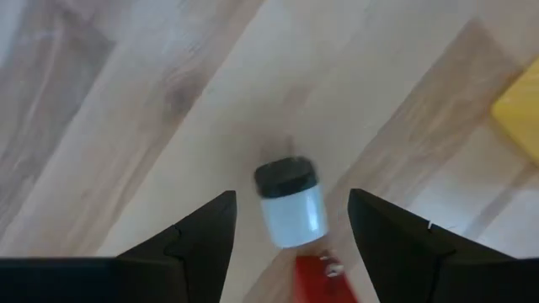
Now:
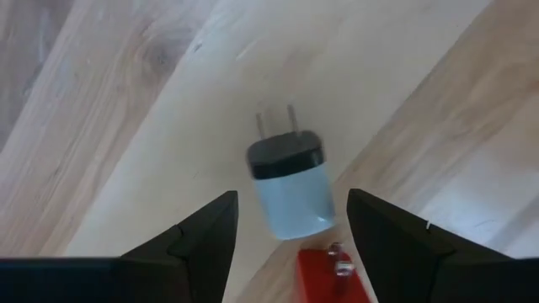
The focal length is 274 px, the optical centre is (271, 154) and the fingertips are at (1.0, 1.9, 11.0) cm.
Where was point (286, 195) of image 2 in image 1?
[286, 210]
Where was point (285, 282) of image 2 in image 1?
[285, 284]
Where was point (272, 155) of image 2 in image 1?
[275, 178]
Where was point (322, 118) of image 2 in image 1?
[314, 146]
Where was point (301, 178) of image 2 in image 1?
[298, 196]
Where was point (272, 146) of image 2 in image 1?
[275, 170]
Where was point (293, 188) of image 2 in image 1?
[292, 205]
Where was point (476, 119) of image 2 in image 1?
[436, 144]
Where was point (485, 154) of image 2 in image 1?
[445, 172]
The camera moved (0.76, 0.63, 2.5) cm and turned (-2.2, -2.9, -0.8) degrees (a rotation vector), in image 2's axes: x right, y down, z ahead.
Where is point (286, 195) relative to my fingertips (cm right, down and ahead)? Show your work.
Same point in image 1: (286, 210)
Lens distortion: small
Without the rotation = (286, 210) rotated by (2.2, 2.9, 0.8) degrees = (299, 200)
Disparity in x = 299 - 286 = 13 px
Pixels from centre = 299 - 271 = 28 px
Depth = (focal length * move right - pixels from centre * move ahead) / disparity = (274 * 0.76 - 28 * 2.5) / 13 = (208.24 - 70) / 13 = 138.24 / 13 = 10.6 cm
Right of the camera = (x - centre x) * depth / focal length = (286 - 271) * 10.6 / 274 = 0.6 cm
Down from the camera = (y - centre y) * depth / focal length = (195 - 154) * 10.6 / 274 = 1.6 cm
From the fingertips = (right, down, depth) - fingertips = (0.6, 1.6, 10.6) - (1.0, 1.9, 11.0) = (-0.4, -0.3, -0.4) cm
Between the fingers? yes
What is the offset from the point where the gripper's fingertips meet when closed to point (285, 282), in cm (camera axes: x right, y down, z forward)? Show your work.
Same point in image 1: (285, 284)
Lens distortion: small, but the shift is too small to rely on once the turn is undone
Depth: about 14.9 cm
Right of the camera = (x - centre x) * depth / focal length = (285 - 271) * 14.9 / 274 = 0.8 cm
Down from the camera = (y - centre y) * depth / focal length = (282 - 154) * 14.9 / 274 = 7.0 cm
From the fingertips = (right, down, depth) - fingertips = (0.8, 7.0, 14.9) - (1.0, 1.9, 11.0) = (-0.2, 5.1, 3.9) cm
Between the fingers? no
